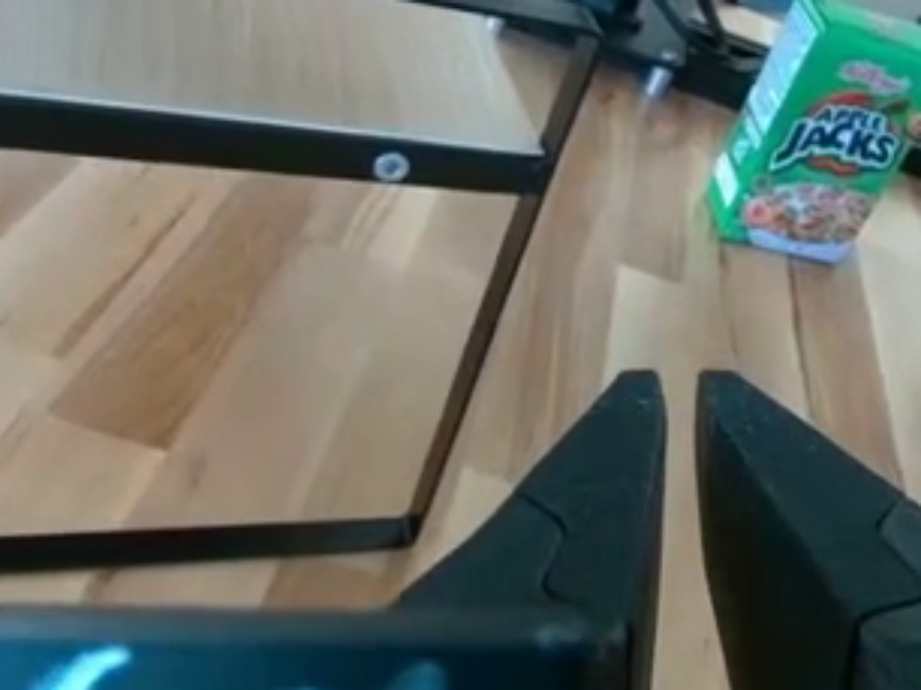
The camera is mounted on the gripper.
Operator: will need to grip the green cereal box at [856, 73], how wide is it
Robot: Approximately 8.1 cm.
Operator: How long would the green cereal box at [856, 73] be if I held it up to a ruler?
Robot: Approximately 12.7 cm.
Operator: Give the depth of the green cereal box at [856, 73] relative to the camera.
Robot: Approximately 45.4 cm.
